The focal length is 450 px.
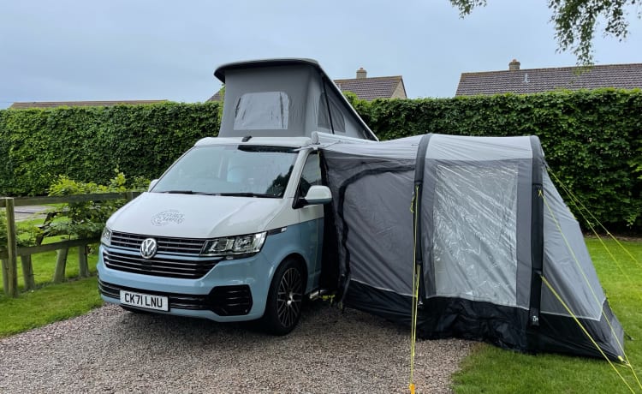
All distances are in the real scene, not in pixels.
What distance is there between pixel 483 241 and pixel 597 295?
1132 millimetres

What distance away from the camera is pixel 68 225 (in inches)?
240

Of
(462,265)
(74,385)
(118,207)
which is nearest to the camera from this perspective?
(74,385)

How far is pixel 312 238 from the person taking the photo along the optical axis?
4.84 m

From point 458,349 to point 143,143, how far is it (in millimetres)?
11721

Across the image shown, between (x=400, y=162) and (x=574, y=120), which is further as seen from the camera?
(x=574, y=120)

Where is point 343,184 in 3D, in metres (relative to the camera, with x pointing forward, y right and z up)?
(4.98, 0.25, 0.14)

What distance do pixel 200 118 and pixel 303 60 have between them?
7.74 meters

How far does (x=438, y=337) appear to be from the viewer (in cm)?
436

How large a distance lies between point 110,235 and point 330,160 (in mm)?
2406

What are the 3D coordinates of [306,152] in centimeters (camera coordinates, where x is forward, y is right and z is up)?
(496, -16, 50)

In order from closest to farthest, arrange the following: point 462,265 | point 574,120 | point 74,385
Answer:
1. point 74,385
2. point 462,265
3. point 574,120

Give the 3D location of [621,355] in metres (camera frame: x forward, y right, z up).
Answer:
(3.81, 2.57, -1.36)

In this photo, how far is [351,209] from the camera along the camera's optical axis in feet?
16.1

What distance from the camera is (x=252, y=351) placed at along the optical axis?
159 inches

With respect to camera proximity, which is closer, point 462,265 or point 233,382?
point 233,382

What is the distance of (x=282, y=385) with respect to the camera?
343 cm

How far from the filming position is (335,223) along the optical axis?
5027 millimetres

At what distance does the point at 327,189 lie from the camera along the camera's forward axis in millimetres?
4645

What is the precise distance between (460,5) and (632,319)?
8.84 m

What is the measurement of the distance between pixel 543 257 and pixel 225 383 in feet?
9.47

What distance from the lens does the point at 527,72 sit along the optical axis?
21.9 meters
